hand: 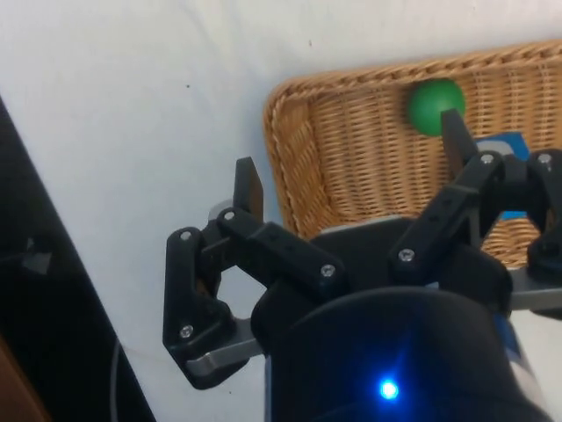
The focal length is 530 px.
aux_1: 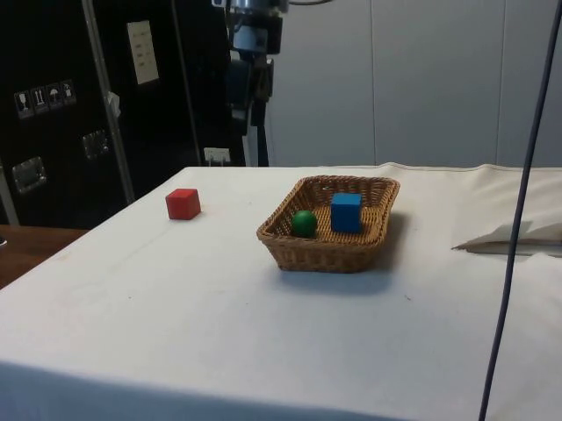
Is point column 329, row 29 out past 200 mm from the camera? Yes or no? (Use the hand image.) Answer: yes
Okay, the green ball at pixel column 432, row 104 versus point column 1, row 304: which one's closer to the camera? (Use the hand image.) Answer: green ball at pixel column 432, row 104
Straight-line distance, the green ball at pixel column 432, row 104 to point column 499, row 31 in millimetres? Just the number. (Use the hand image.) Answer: 83
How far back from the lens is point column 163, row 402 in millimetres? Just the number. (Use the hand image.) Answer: 719
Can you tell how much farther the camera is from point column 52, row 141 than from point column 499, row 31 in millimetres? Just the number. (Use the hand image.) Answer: 106
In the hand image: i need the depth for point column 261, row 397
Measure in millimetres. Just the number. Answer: 688
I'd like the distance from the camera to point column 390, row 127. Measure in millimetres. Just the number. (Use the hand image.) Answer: 448
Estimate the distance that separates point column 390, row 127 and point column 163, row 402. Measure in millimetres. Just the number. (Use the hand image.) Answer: 488
